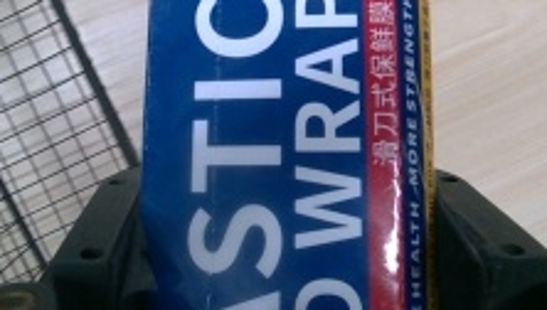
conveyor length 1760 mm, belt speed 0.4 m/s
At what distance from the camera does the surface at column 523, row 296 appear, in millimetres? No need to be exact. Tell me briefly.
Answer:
The surface at column 523, row 296 sits about 74 mm away.
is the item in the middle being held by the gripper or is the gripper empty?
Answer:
held between the jaws
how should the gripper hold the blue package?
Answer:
gently, so the cardboard doesn't crush
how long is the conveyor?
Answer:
1760 mm
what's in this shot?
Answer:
A dark blue plastic wrap box with big white lettering and a red strip sits between black gripper jaws, with a pale wood-look surface and a black wire grid behind it.
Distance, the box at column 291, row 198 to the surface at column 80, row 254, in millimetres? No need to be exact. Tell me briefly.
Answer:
Roughly 32 mm in a straight line.
